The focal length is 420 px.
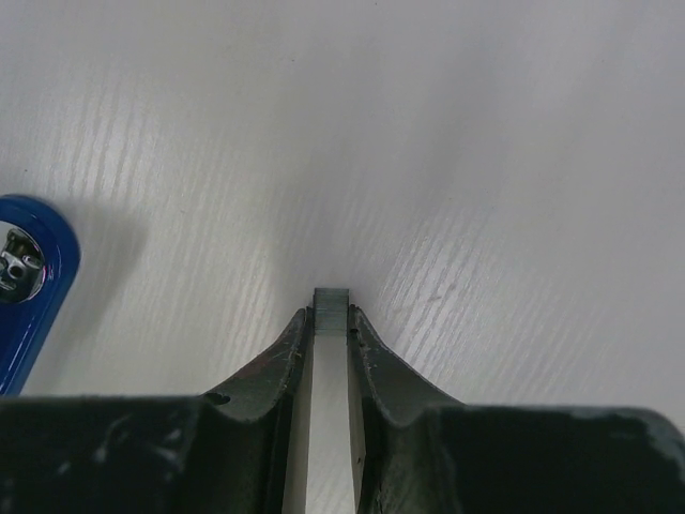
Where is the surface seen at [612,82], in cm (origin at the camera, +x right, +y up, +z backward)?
(8.7, 5.7, -13.3)

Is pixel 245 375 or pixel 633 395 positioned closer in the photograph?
pixel 245 375

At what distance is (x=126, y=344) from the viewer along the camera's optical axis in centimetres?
15.1

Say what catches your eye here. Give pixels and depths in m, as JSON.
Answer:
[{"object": "staples", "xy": [330, 301], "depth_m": 0.147}]

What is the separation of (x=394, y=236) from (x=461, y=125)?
0.137 feet

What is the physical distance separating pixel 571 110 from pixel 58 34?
0.162 metres

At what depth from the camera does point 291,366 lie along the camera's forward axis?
9.2cm

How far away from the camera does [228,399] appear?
0.071 metres

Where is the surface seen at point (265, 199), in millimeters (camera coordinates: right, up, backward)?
(-25, 20, -139)

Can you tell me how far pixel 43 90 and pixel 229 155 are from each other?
0.060m

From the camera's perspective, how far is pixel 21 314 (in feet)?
0.459

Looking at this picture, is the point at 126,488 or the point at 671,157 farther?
the point at 671,157

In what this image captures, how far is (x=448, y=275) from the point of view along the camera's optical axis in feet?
0.483

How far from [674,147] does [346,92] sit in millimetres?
111

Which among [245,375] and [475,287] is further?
[475,287]

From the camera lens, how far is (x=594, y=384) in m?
0.159

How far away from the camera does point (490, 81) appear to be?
132 mm

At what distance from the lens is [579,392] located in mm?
160
